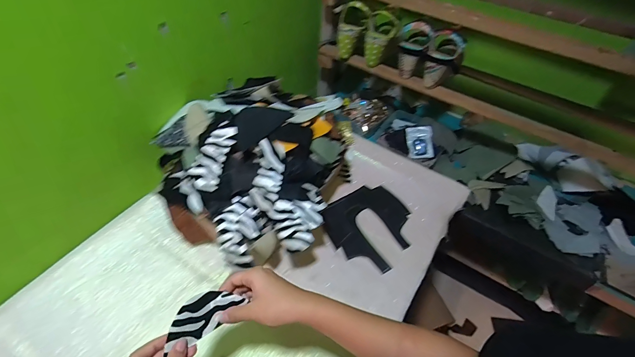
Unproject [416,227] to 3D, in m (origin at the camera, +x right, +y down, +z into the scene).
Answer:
(0.219, 0.109, 0.691)

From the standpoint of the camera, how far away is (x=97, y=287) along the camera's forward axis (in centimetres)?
58.5

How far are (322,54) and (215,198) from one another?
0.595 m

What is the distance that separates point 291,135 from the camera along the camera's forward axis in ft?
1.899

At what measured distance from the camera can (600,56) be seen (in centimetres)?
51.6

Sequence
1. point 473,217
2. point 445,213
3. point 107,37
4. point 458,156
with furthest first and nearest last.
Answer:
1. point 458,156
2. point 473,217
3. point 445,213
4. point 107,37

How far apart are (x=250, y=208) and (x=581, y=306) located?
1149mm

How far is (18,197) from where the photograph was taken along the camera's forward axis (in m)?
0.534

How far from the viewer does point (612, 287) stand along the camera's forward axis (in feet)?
2.433

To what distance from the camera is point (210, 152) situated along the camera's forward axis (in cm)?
54.0

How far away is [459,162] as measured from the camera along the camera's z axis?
0.944m

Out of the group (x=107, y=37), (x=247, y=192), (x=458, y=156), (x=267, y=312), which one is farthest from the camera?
(x=458, y=156)

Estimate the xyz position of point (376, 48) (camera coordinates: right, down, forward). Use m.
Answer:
(0.155, -0.339, 0.816)

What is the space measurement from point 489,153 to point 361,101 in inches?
16.43

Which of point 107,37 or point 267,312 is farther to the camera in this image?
point 107,37

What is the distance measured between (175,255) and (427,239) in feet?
1.734

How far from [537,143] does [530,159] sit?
75mm

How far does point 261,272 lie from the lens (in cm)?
39.8

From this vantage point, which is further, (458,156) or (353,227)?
(458,156)

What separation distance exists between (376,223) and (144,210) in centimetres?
50.8

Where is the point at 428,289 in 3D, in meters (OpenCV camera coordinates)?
(0.447, 0.447, 1.258)

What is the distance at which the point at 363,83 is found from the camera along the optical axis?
1264 millimetres

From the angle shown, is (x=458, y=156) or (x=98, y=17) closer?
(x=98, y=17)
